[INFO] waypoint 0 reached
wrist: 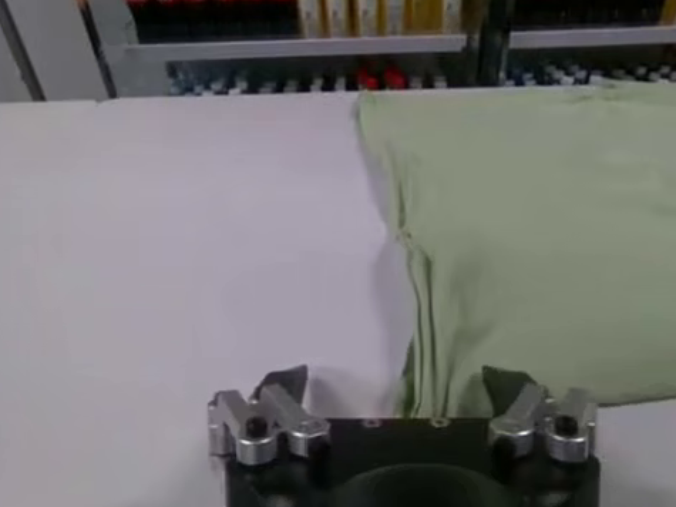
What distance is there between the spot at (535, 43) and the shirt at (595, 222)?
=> ~1.05 m
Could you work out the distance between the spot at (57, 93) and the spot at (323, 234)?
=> ~2.04 m
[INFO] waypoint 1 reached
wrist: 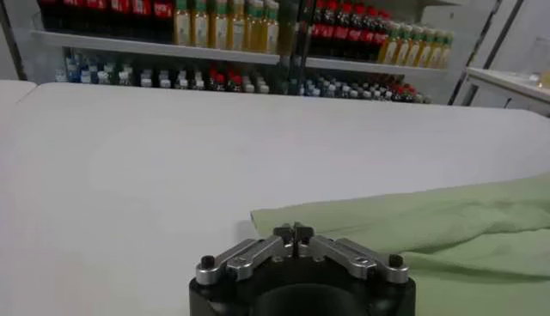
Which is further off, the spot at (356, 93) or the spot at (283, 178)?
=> The spot at (356, 93)
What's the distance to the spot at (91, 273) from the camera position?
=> ~0.21 m
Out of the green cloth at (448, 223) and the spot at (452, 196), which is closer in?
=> The green cloth at (448, 223)
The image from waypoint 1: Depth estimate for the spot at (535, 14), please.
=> ~2.27 m
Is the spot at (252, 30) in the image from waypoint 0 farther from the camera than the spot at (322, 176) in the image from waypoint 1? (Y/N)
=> Y
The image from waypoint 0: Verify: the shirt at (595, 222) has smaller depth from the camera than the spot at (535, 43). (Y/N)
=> Y
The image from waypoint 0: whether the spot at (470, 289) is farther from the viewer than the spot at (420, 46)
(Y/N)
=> N
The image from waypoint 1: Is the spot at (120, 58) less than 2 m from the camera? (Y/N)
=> Y
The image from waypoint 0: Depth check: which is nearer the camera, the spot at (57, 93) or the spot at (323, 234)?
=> The spot at (323, 234)
